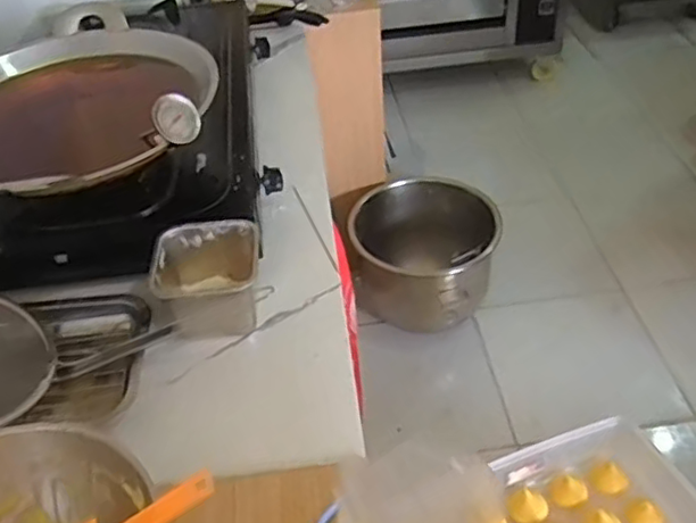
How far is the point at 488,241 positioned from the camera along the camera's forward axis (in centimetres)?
164.0

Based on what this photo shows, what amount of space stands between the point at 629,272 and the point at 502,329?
0.410 metres

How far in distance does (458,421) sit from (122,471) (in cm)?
107.3

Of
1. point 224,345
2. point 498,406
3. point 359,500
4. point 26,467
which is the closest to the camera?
point 359,500

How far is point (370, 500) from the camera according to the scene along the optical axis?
0.412 meters

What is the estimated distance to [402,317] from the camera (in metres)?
1.611

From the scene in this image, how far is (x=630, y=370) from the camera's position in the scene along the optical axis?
62.06 inches

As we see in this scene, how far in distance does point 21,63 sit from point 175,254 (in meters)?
0.291

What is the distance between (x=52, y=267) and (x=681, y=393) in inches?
51.74

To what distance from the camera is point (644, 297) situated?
1731 millimetres

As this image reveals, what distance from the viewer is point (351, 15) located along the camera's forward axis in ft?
4.565

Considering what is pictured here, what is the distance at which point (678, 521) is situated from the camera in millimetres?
717

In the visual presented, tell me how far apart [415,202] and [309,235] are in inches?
30.54

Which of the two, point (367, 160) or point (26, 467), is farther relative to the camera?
point (367, 160)

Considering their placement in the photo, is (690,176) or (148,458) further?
(690,176)

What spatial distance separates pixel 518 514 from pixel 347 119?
3.551 ft

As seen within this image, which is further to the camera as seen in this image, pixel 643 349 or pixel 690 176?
pixel 690 176

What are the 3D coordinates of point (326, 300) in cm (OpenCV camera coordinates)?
(-2.4, 4.5, 80.6)

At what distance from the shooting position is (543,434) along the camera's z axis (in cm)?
148.9

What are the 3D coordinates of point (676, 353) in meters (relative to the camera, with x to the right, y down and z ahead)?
(0.746, 0.208, 1.584)

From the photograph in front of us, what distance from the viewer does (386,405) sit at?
1569 millimetres

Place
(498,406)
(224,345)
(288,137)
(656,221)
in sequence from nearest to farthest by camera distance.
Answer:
(224,345) → (288,137) → (498,406) → (656,221)

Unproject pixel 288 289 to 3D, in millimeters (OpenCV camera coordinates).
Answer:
(-74, 34, 862)
